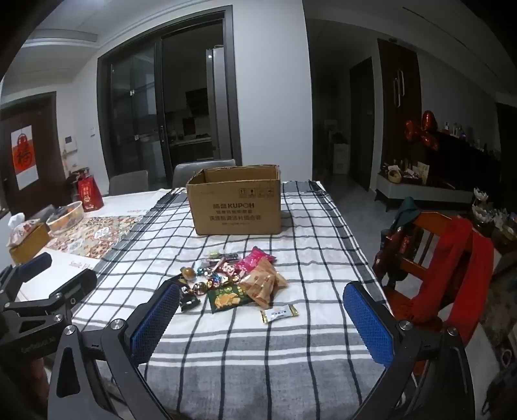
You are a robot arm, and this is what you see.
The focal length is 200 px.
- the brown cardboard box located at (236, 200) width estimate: 22.7 cm
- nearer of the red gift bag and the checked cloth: the checked cloth
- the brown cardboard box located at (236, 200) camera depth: 47.3 cm
